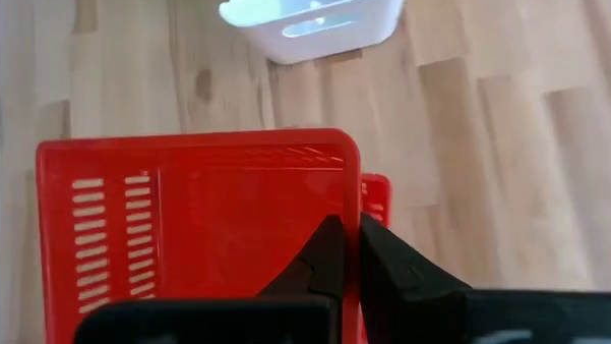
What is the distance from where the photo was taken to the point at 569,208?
0.797 ft

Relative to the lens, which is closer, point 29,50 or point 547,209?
point 547,209

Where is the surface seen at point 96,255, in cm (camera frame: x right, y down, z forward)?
(-9.7, 3.9, 15.5)

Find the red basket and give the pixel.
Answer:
(376, 195)

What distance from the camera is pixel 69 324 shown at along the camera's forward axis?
0.147 m

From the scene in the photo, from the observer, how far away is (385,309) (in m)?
0.067

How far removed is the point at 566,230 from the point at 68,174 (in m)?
0.320

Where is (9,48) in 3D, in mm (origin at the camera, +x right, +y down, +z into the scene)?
(-335, -140, 383)

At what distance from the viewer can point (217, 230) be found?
0.557 ft

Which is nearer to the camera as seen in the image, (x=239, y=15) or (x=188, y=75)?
(x=239, y=15)

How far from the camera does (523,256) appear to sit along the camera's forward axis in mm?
247

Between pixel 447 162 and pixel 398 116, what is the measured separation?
56mm

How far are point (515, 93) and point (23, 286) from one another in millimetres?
498

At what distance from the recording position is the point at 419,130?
27.4 centimetres

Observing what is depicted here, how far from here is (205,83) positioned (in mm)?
323

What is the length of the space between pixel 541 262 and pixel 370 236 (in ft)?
0.766

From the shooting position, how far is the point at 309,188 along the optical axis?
0.160 m

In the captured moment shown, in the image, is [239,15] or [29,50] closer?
[239,15]
